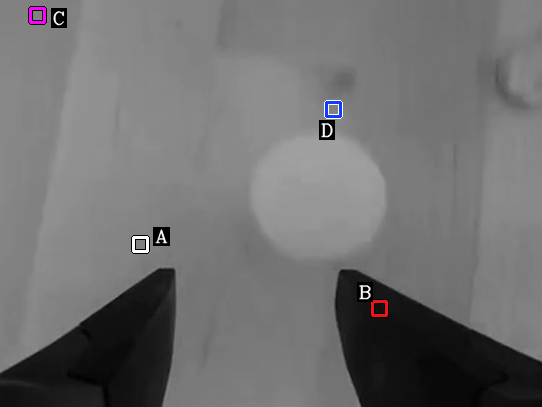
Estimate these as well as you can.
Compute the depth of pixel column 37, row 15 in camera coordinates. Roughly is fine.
The depth of pixel column 37, row 15 is 15 cm.
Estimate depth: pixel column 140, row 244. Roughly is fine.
Measured from the camera, pixel column 140, row 244 is 14 cm away.
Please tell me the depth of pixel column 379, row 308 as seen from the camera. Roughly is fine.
Pixel column 379, row 308 appears at a camera distance of 9 cm.
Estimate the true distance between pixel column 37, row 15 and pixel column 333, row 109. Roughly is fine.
distance from pixel column 37, row 15 to pixel column 333, row 109 is roughly 10 cm
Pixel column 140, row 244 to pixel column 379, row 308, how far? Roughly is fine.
The real-world distance between pixel column 140, row 244 and pixel column 379, row 308 is approximately 8 cm.
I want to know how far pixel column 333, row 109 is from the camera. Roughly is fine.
The estimated depth of pixel column 333, row 109 from the camera is 16 cm.
